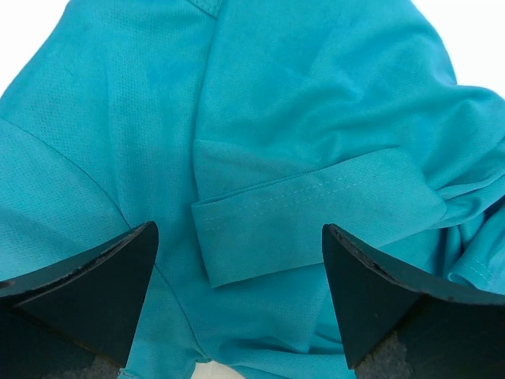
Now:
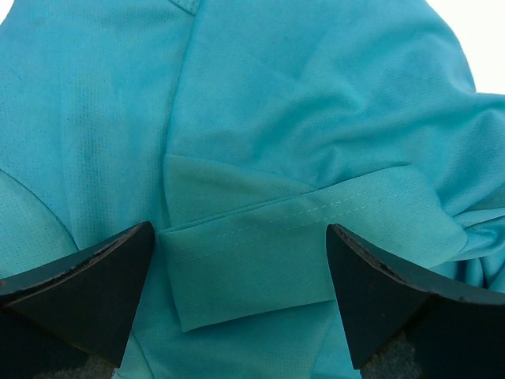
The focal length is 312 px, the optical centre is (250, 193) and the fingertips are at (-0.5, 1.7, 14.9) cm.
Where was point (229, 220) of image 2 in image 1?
[248, 195]
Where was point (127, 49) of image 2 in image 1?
[160, 48]
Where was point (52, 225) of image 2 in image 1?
[103, 199]
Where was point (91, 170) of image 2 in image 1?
[133, 152]
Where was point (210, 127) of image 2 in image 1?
[232, 115]
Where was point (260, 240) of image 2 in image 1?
[275, 211]
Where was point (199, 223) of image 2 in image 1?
[222, 198]
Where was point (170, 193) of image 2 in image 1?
[198, 172]
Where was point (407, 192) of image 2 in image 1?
[397, 169]
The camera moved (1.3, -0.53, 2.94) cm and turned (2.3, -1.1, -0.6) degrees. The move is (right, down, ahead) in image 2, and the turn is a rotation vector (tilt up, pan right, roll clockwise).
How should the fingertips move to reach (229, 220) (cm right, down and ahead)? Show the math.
Same point in image 1: (248, 195)
Lens distortion: small
Corrected for the turn = (248, 195) rotated by (-2.3, 1.1, 0.6) degrees = (254, 208)
Disparity in x = 254 − 229 = 25 px
Pixels from centre = 254 − 250 = 4 px
Depth = (focal length × move right − pixels from centre × move ahead) ÷ disparity = (312 × 1.3 − 4 × 2.94) ÷ 25 = (405.6 − 11.76) ÷ 25 = 393.84 ÷ 25 = 15.8 cm
Right of the camera = (x − centre x) × depth ÷ focal length = (229 − 250) × 15.8 ÷ 312 = -1.1 cm
Down from the camera = (y − centre y) × depth ÷ focal length = (220 − 193) × 15.8 ÷ 312 = 1.4 cm
Offset = (right, down, depth) − fingertips = (-1.1, 1.4, 15.8) − (-0.5, 1.7, 14.9) = (-0.6, -0.3, 0.9) cm
Between the fingers? maybe
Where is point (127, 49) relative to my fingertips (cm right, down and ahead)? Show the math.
Same point in image 1: (160, 48)
Lens distortion: small
Corrected for the turn = (160, 48) rotated by (-2.3, 1.1, 0.6) degrees = (169, 63)
Disparity in x = 169 − 127 = 42 px
Pixels from centre = 169 − 250 = -81 px
Depth = (focal length × move right − pixels from centre × move ahead) ÷ disparity = (312 × 1.3 − (-81) × 2.94) ÷ 42 = (405.6 − (-238.14)) ÷ 42 = 643.74 ÷ 42 = 15.3 cm
Right of the camera = (x − centre x) × depth ÷ focal length = (127 − 250) × 15.3 ÷ 312 = -6.0 cm
Down from the camera = (y − centre y) × depth ÷ focal length = (49 − 193) × 15.3 ÷ 312 = -7.1 cm
Offset = (right, down, depth) − fingertips = (-6.0, -7.1, 15.3) − (-0.5, 1.7, 14.9) = (-5.5, -8.8, 0.4) cm
Between the fingers? no
